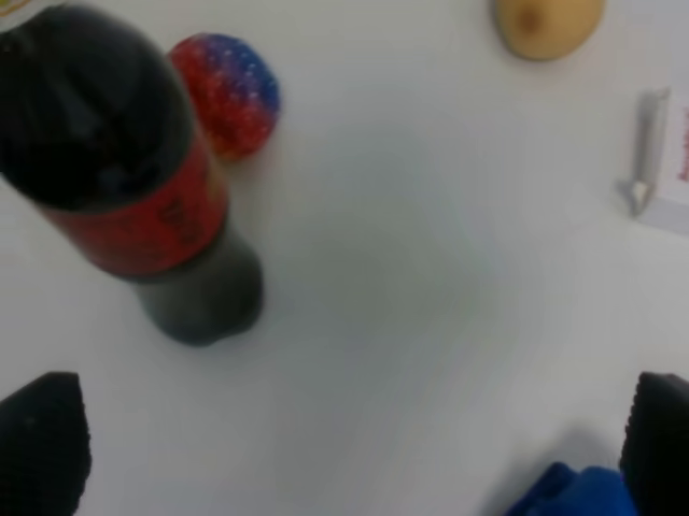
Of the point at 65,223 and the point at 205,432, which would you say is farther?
the point at 205,432

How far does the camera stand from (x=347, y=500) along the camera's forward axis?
30.5cm

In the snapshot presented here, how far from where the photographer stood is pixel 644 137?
38.7cm

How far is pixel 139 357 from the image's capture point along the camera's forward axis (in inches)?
13.07

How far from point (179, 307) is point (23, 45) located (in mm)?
146

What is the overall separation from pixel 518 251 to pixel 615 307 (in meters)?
0.058

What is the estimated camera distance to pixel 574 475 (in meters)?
0.281

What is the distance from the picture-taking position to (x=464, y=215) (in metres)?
0.366

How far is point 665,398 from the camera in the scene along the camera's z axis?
110 mm

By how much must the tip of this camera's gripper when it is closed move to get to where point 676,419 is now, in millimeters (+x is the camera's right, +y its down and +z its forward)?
(50, -5, -13)

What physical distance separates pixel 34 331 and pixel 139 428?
7.8cm

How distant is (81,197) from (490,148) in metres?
0.259

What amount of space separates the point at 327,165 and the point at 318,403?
0.451 ft

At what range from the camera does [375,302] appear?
1.127 feet

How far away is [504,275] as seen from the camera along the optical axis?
352 mm

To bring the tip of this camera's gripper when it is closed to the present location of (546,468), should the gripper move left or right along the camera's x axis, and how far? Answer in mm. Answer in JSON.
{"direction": "right", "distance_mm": 93}

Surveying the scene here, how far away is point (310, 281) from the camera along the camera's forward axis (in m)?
0.348

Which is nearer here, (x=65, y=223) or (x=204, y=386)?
(x=65, y=223)

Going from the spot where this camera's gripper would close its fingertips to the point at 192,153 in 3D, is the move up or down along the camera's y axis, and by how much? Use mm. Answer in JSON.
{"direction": "up", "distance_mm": 66}

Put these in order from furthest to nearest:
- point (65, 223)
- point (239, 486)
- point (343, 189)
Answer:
point (343, 189) → point (239, 486) → point (65, 223)

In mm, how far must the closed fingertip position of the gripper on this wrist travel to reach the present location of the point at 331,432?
204

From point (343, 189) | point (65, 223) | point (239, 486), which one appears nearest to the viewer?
point (65, 223)

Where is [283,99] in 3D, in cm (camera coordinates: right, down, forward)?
(-3.5, -9.8, 39.0)

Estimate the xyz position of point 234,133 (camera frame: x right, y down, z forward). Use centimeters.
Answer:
(-5.8, -6.9, 34.8)

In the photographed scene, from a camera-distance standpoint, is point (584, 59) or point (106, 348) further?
point (584, 59)

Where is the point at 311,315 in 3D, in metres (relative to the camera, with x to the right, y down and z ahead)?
(-0.016, 0.028, 0.340)

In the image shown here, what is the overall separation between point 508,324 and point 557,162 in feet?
0.355
